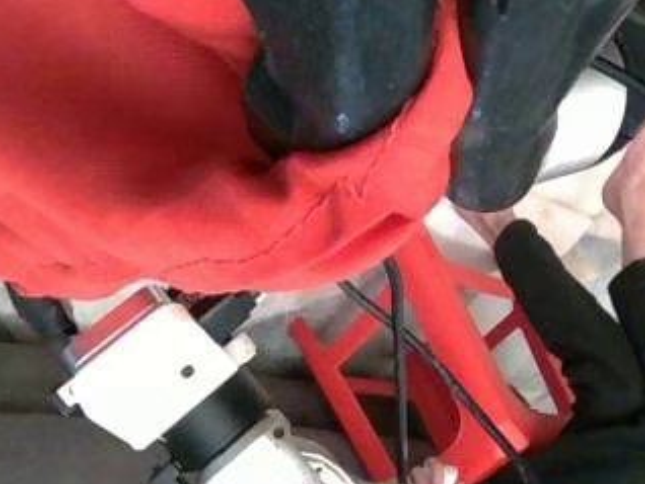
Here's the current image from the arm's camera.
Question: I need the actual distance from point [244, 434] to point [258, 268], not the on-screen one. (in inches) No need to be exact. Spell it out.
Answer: Ten inches.

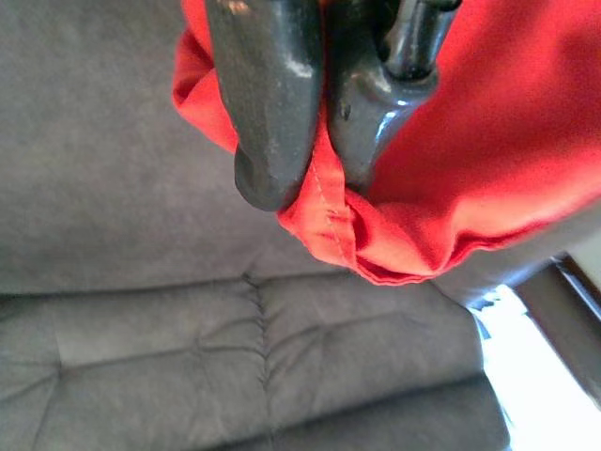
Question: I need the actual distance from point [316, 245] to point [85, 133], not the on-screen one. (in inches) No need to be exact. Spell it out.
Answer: Sixteen inches.

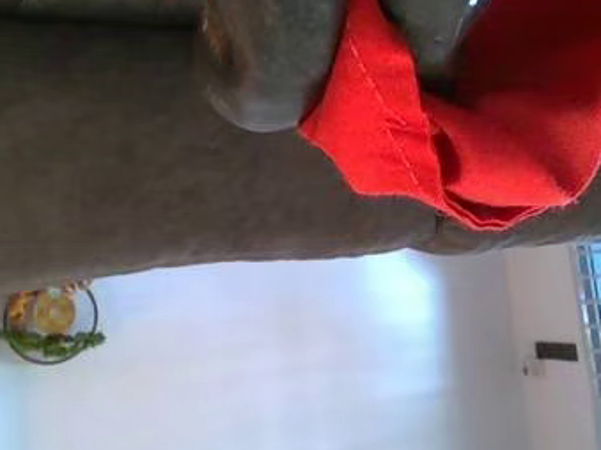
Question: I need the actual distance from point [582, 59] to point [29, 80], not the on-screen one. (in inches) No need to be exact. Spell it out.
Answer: Twenty inches.

